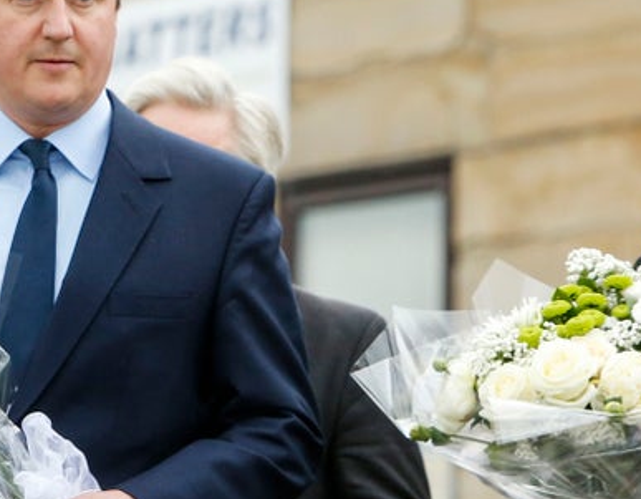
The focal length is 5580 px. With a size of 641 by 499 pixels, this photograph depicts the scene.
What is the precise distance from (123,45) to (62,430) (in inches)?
637

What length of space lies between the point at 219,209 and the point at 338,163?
14.6 meters

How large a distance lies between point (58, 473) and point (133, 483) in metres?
0.15

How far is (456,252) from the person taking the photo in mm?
24200

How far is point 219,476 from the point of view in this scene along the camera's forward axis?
9979 mm

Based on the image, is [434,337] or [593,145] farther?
[593,145]

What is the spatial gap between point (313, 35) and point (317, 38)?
4 cm

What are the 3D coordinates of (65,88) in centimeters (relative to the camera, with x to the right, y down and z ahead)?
(-48, -30, 1052)

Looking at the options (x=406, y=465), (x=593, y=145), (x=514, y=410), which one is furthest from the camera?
(x=593, y=145)

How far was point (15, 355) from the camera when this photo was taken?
10.2m

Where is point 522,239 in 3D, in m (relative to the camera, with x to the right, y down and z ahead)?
(0.86, -0.04, 23.67)

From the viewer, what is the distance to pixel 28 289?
10.3 m

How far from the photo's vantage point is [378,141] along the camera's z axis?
81.5 feet

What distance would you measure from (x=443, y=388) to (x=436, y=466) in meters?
13.5

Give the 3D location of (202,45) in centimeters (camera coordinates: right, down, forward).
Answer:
(-54, -94, 2563)

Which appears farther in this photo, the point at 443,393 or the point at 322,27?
the point at 322,27

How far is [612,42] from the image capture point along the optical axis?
23.2 metres

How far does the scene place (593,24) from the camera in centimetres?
2337

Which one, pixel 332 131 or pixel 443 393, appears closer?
pixel 443 393

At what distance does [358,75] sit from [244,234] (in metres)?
14.5

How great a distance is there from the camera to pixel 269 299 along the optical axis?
10.4 m

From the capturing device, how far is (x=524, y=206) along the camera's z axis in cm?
2373

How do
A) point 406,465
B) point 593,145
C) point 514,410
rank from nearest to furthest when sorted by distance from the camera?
point 514,410
point 406,465
point 593,145
